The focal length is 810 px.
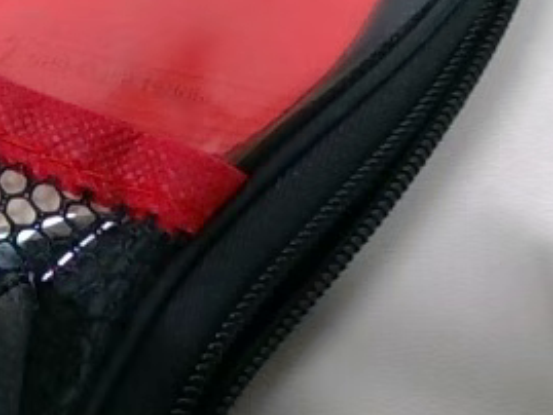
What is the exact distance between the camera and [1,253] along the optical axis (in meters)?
0.101

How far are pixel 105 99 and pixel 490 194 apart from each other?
6.1 centimetres

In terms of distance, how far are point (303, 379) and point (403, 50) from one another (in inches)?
2.06

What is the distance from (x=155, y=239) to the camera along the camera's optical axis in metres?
0.104

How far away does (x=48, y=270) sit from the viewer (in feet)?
0.325

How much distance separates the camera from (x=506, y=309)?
0.121 m

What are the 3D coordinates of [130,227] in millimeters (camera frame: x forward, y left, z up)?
(105, 19, -3)

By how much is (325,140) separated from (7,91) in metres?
0.046

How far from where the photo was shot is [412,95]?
4.96 inches

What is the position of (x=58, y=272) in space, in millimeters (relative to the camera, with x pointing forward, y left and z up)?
(99, 27, -8)

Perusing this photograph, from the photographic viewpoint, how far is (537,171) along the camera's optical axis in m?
0.131

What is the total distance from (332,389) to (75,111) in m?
0.053

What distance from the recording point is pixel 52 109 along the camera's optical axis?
11.2 centimetres

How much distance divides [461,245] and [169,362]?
1.99 inches

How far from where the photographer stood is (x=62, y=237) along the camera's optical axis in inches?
4.04

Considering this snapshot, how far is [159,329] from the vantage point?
0.321 ft

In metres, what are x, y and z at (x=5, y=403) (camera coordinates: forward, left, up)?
(0.087, 0.030, -0.022)
